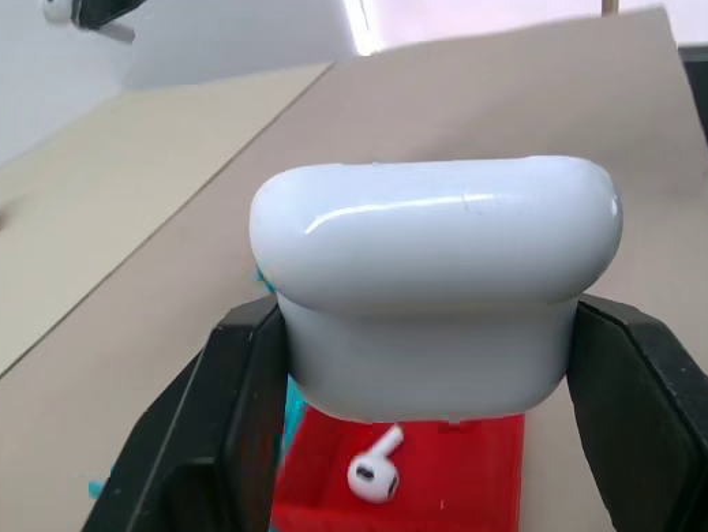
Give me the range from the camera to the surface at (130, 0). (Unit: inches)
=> approx. 7.0 inches
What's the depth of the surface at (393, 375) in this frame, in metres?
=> approx. 0.087 metres
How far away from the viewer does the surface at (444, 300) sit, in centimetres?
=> approx. 7.7 centimetres
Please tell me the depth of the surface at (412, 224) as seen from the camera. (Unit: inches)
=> approx. 2.8 inches
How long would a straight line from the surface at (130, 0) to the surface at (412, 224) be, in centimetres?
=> approx. 15.6 centimetres
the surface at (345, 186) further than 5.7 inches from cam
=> no
